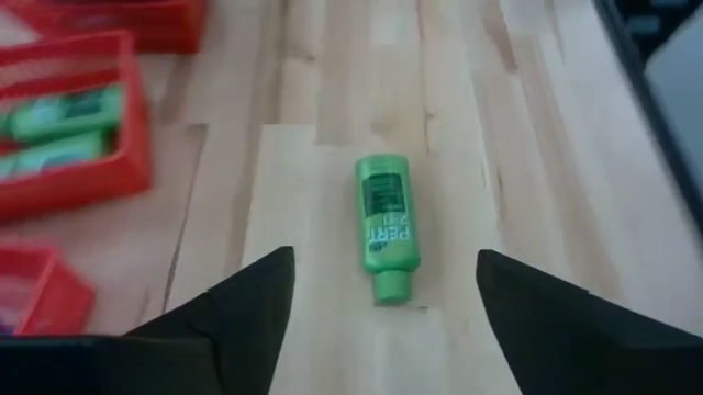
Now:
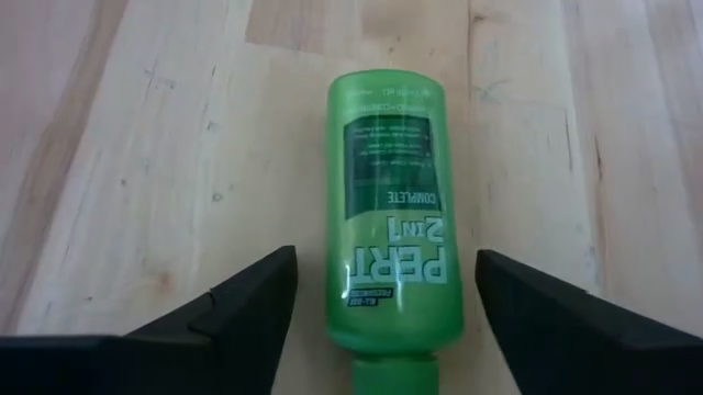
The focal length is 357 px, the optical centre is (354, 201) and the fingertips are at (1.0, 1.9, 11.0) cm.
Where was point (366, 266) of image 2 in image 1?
[375, 235]
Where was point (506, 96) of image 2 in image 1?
[447, 155]
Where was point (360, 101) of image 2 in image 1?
[369, 169]
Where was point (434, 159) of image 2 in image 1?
[402, 190]
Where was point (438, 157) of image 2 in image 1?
[404, 189]
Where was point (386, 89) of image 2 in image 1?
[380, 163]
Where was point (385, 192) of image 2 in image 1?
[380, 206]
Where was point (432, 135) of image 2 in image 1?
[401, 180]
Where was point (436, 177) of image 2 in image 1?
[403, 197]
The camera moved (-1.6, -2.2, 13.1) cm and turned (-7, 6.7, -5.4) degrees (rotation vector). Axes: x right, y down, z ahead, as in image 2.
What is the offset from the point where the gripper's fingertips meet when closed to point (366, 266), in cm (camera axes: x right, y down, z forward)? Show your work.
Same point in image 1: (375, 235)
Lens distortion: small
With the camera's turn undone = (375, 235) rotated by (7, -6.7, 5.4) degrees = (332, 191)
Disparity in y = 191 - 266 = -75 px
Pixels from centre = 191 - 201 = -10 px
Depth = (focal length × move down - pixels from centre × move ahead) / disparity = (357 × (-2.2) - (-10) × 13.1) / (-75) = (-785.4 - (-131)) / (-75) = -654.4 / (-75) = 8.7 cm
Right of the camera = (x - centre x) × depth / focal length = (366 - 354) × 8.7 / 357 = 0.3 cm
Down from the camera = (y - centre y) × depth / focal length = (266 - 201) × 8.7 / 357 = 1.6 cm
From the fingertips = (right, down, depth) - fingertips = (0.3, 1.6, 8.7) - (1.0, 1.9, 11.0) = (-0.7, -0.3, -2.3) cm
Between the fingers? maybe
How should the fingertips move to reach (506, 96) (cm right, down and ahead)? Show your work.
Same point in image 1: (447, 155)
Lens distortion: small
With the camera's turn undone = (447, 155) rotated by (7, -6.7, 5.4) degrees = (411, 119)
Disparity in x = 411 - 506 = -95 px
Pixels from centre = 411 - 354 = 57 px
Depth = (focal length × move right - pixels from centre × move ahead) / disparity = (357 × (-1.6) - 57 × 13.1) / (-95) = (-571.2 - 746.7) / (-95) = -1317.9 / (-95) = 13.9 cm
Right of the camera = (x - centre x) × depth / focal length = (506 - 354) × 13.9 / 357 = 5.9 cm
Down from the camera = (y - centre y) × depth / focal length = (96 - 201) × 13.9 / 357 = -4.1 cm
From the fingertips = (right, down, depth) - fingertips = (5.9, -4.1, 13.9) - (1.0, 1.9, 11.0) = (4.9, -6.0, 2.9) cm
Between the fingers? no
